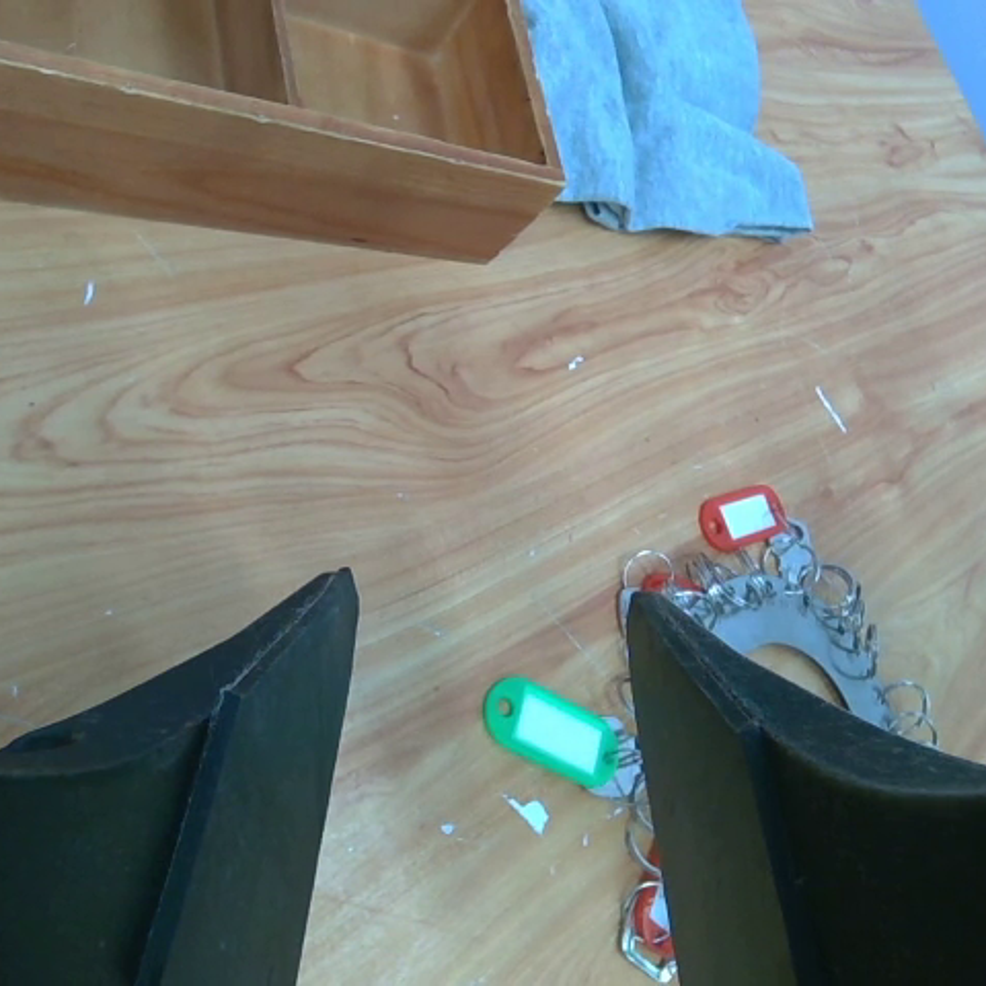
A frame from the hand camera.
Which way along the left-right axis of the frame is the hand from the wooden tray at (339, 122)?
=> right
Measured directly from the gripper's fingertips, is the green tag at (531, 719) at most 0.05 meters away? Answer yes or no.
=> no
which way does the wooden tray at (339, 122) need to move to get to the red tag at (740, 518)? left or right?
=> right
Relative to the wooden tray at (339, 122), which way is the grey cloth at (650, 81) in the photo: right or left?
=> right
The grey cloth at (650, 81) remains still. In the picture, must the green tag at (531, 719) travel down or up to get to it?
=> up
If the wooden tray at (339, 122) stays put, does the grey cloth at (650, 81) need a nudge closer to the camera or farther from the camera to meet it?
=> closer
